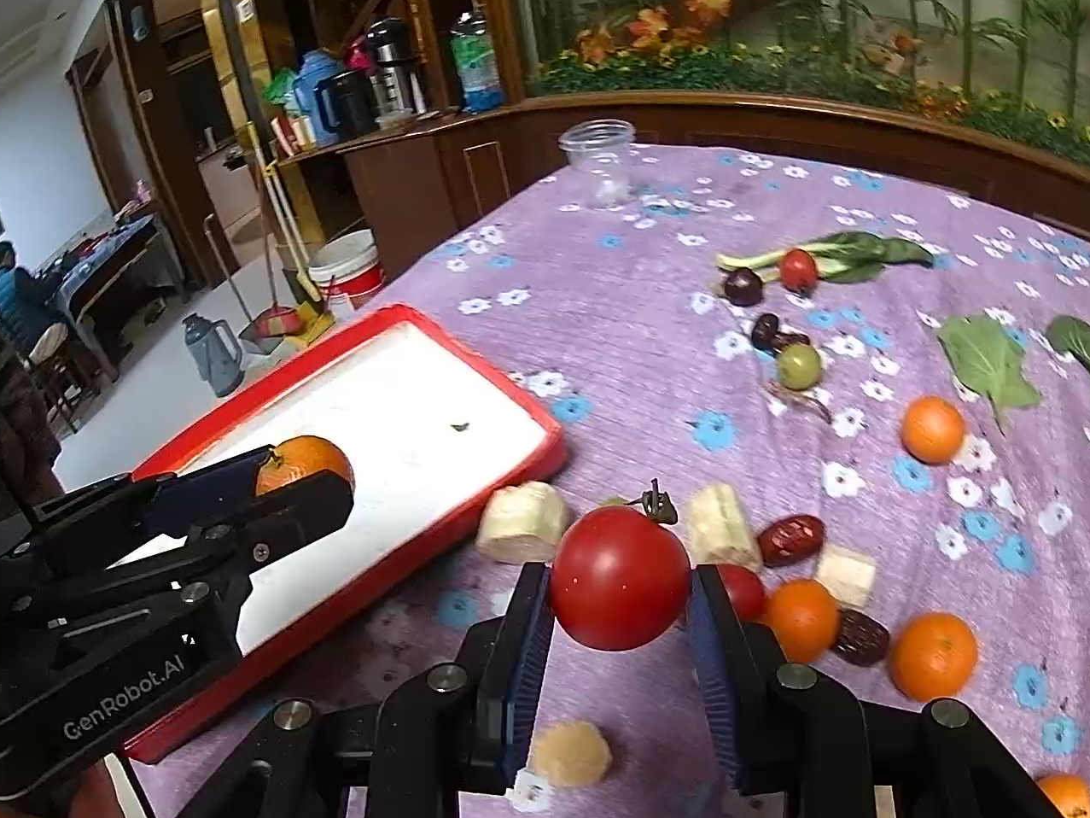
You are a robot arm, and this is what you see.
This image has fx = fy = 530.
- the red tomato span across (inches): 1.2
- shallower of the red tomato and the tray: red tomato
